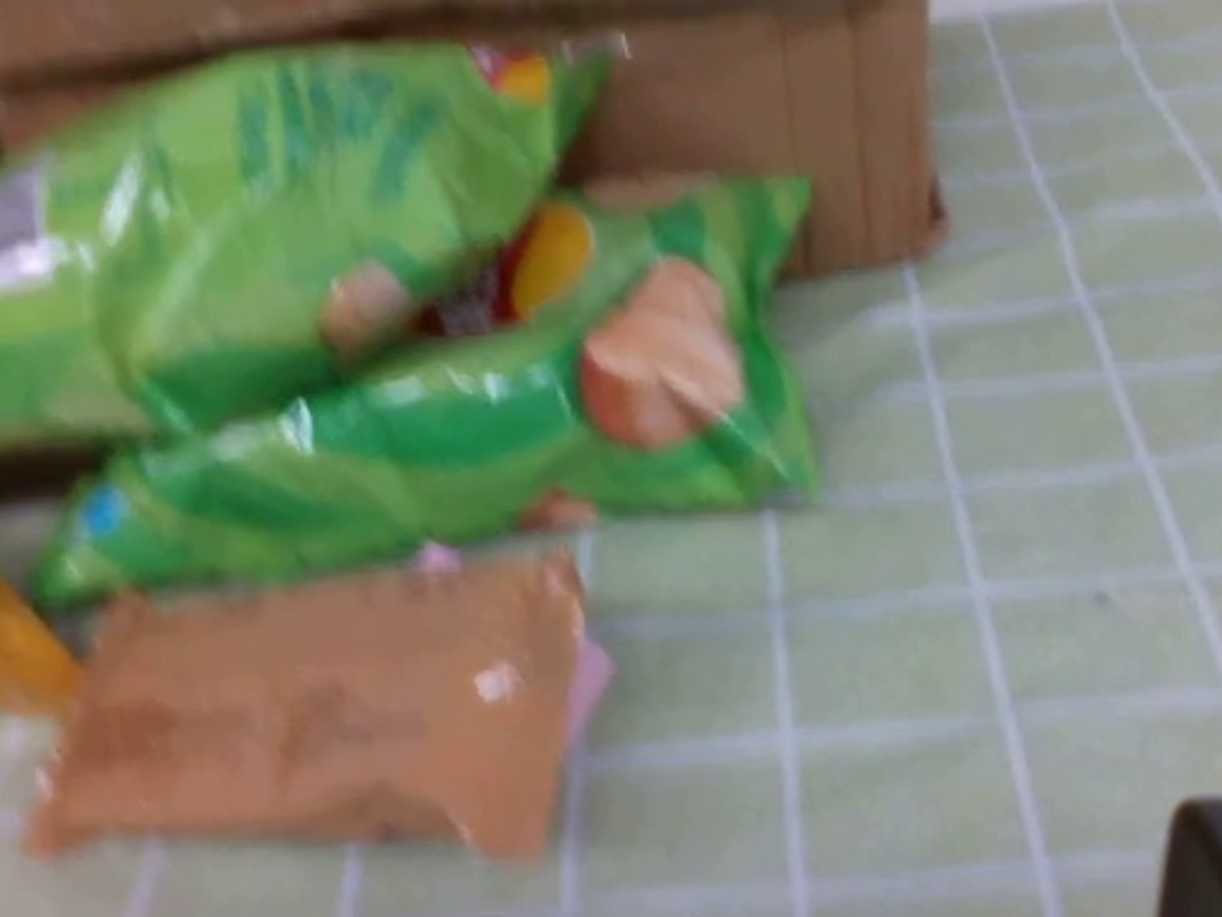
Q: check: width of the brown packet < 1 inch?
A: No
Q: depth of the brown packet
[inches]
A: I'd estimate 12.4 inches.
